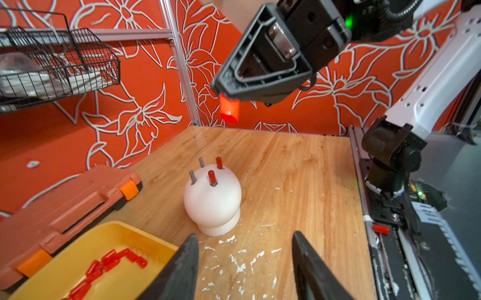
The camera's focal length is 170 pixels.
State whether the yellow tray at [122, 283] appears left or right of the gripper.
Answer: In this image, the yellow tray at [122, 283] sits on the gripper's left.
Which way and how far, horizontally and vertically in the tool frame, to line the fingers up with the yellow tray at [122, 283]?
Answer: The in-plane displacement from the gripper axis to the yellow tray at [122, 283] amounts to 20.9 cm to the left and 24.4 cm down.
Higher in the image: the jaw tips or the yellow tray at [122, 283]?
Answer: In the image, the jaw tips appear higher than the yellow tray at [122, 283].
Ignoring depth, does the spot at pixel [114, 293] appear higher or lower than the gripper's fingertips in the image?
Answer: The spot at pixel [114, 293] is lower in the image.
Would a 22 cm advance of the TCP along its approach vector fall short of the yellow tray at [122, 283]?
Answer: No.
